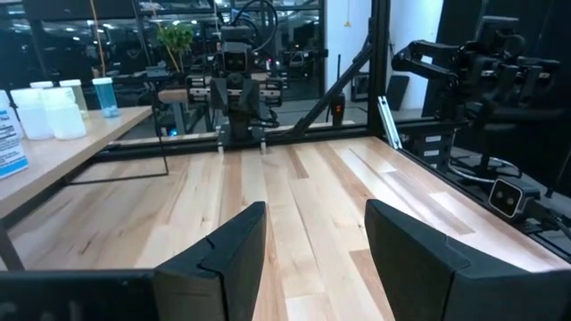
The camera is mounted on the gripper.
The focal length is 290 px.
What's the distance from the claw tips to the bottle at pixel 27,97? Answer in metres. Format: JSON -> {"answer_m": 0.411}
